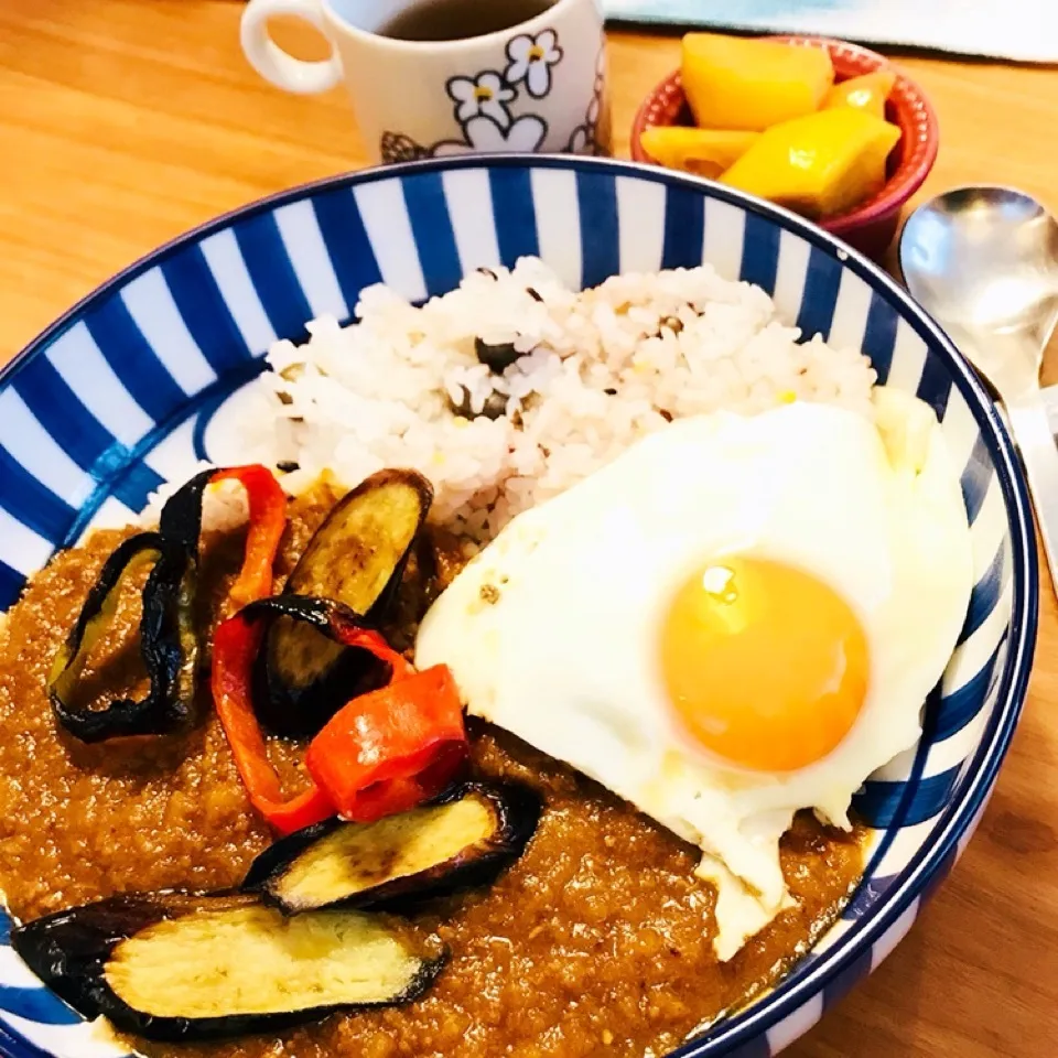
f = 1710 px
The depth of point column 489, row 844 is 33.4 centimetres.
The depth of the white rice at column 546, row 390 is 41.6 centimetres.
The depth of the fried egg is 33.9 centimetres.
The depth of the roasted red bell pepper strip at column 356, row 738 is 33.7 centimetres.
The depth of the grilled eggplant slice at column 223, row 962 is 32.7 centimetres.
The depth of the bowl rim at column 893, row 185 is 41.6 centimetres.
